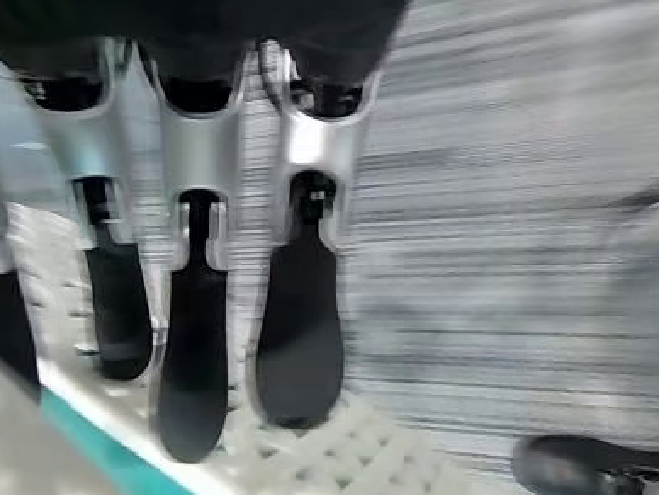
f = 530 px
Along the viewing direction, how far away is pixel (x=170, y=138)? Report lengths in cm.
~11.3 cm
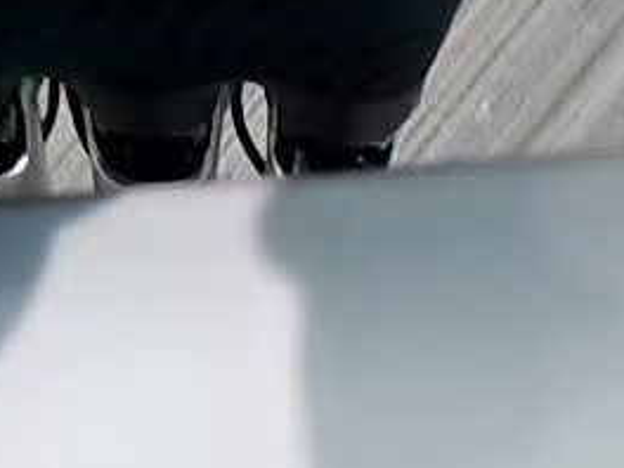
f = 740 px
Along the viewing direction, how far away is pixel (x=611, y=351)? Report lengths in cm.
~6.7 cm
